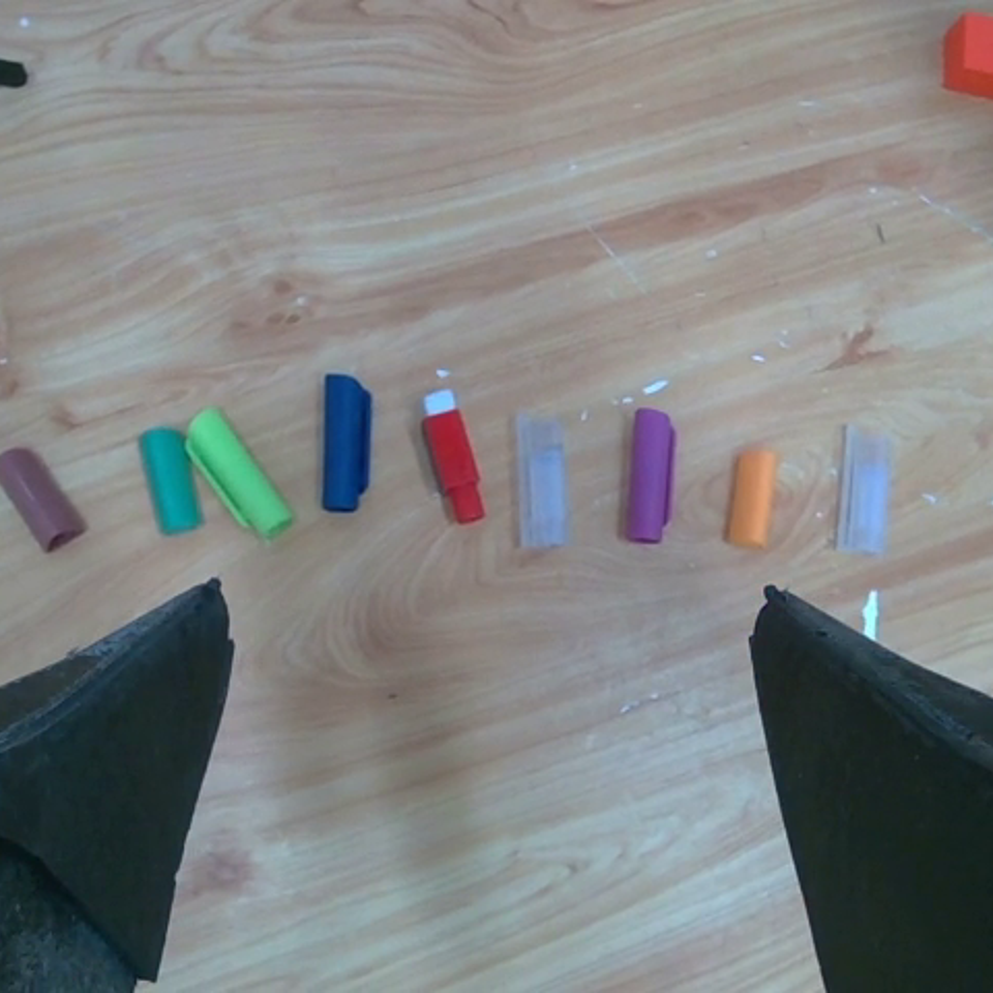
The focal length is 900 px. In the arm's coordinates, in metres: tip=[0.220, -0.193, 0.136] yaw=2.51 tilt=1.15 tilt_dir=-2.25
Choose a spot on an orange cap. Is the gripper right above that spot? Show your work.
Orange cap: pixel (758, 464)
Where the gripper would land: (447, 668)
Offset right in the picture ≈ 0.096 m
Offset up in the picture ≈ 0.065 m
Picture right, in the arm's axes = (cos(yaw), sin(yaw)) = (cos(2.51), sin(2.51)) = (-0.807, 0.590)
Picture up, in the arm's axes = (-sin(yaw), cos(yaw)) = (-0.590, -0.807)
Move = offset right * picture right + offset up * picture up = 0.096 * (-0.807, 0.590) + 0.065 * (-0.590, -0.807) = (-0.116, 0.004) m
New position = tip + move = (0.220, -0.193) + (-0.116, 0.004) = (0.104, -0.189) m
Length of the move = sqrt((-0.116)^2 + 0.004^2) = 0.116 m
Lined up (within 0.02 m)? 0.116 >= 0.02, so no
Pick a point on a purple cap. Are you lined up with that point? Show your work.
Purple cap: pixel (652, 433)
Where the gripper would land: (447, 668)
Offset right in the picture ≈ 0.061 m
Offset up in the picture ≈ 0.073 m
Picture right, in the arm's axes = (cos(yaw), sin(yaw)) = (cos(2.51), sin(2.51)) = (-0.807, 0.590)
Picture up, in the arm's axes = (-sin(yaw), cos(yaw)) = (-0.590, -0.807)
Move = offset right * picture right + offset up * picture up = 0.061 * (-0.807, 0.590) + 0.073 * (-0.590, -0.807) = (-0.092, -0.023) m
New position = tip + move = (0.220, -0.193) + (-0.092, -0.023) = (0.128, -0.216) m
Length of the move = sqrt((-0.092)^2 + (-0.023)^2) = 0.095 m
Lined up (within 0.02 m)? 0.095 >= 0.02, so no
